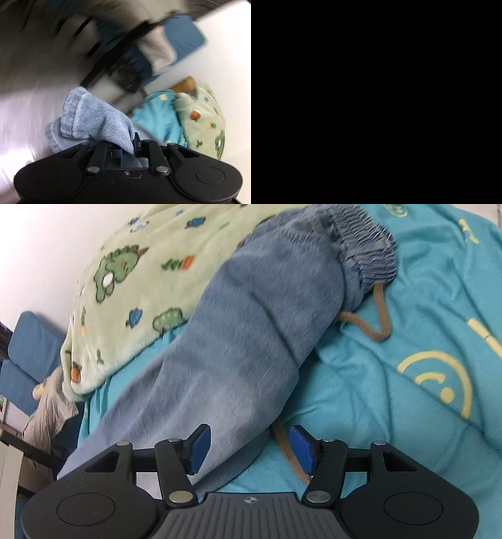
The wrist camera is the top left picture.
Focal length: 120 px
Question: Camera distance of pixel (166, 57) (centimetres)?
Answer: around 57.7 cm

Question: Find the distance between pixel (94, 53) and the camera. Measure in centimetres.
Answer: around 87.9 cm

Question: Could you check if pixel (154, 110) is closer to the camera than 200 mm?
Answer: no

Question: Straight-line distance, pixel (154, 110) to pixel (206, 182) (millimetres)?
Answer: around 376 mm

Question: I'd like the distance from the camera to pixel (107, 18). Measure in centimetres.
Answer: around 57.8 cm

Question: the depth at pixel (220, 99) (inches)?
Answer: around 32.7 in

